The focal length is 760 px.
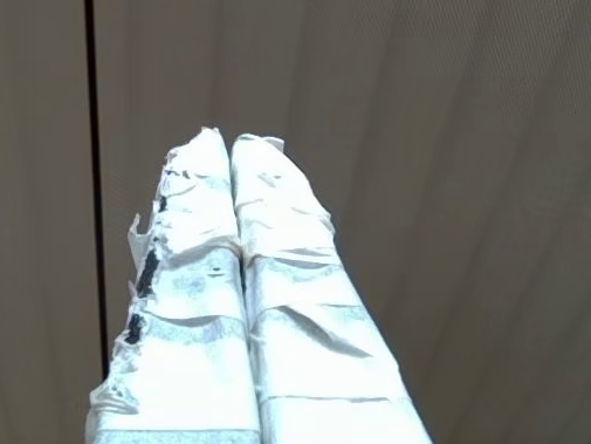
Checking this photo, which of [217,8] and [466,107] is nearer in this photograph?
[217,8]

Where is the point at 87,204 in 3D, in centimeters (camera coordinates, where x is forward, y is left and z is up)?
(44.0, 12.4, 1.1)

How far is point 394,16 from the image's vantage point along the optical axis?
0.38 metres

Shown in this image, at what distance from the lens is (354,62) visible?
1.307 ft

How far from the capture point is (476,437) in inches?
26.46

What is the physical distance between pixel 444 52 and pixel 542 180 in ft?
0.38

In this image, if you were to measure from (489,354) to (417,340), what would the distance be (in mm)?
59

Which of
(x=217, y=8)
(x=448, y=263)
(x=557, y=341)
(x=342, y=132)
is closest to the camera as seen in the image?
(x=217, y=8)

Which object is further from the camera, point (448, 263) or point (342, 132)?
point (448, 263)

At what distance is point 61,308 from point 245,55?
22.6 cm

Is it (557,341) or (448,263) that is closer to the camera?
(448,263)

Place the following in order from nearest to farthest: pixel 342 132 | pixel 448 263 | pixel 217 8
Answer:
1. pixel 217 8
2. pixel 342 132
3. pixel 448 263

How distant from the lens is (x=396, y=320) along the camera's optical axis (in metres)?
0.55

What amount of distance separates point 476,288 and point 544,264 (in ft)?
0.15

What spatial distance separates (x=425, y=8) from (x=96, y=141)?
184 mm

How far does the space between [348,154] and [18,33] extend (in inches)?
7.56

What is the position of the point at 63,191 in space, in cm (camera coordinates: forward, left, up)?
(43.0, 13.6, 1.8)

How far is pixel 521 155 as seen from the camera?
0.46 meters

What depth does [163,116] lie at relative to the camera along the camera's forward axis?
1.326ft

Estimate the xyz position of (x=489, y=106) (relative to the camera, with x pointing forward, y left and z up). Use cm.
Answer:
(43.0, -10.1, 6.3)

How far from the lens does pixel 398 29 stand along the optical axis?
0.39 metres

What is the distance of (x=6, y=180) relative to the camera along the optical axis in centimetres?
41.9

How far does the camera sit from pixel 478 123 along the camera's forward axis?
438 mm
